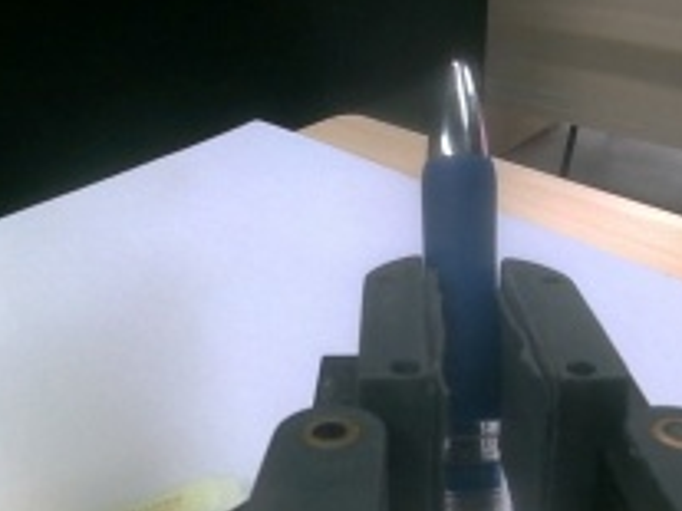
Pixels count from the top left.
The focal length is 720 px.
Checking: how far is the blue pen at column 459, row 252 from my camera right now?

I'd estimate 9.2 cm.

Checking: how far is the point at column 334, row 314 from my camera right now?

I'd estimate 38.3 cm.

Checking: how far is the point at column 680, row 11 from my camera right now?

I'd estimate 139.9 cm.

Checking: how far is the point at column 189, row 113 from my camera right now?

I'd estimate 102.2 cm.

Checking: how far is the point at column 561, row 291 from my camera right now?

I'd estimate 9.1 cm.

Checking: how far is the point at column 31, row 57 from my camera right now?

I'd estimate 86.7 cm.

